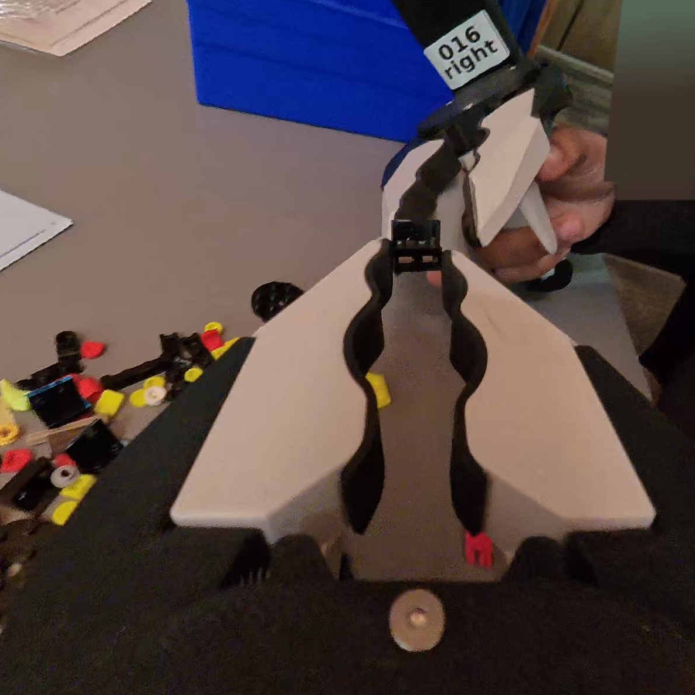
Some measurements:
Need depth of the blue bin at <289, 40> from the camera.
Around 35.0 cm.
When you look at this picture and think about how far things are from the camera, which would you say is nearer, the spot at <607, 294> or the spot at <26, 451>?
The spot at <26, 451>.
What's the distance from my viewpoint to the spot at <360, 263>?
Around 12.2 cm.
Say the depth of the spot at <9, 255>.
Around 26.6 cm.
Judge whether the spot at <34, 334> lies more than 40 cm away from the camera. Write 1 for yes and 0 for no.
0
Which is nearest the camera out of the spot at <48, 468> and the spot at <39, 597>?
The spot at <39, 597>.
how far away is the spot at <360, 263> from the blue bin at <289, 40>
Around 31.7 cm.
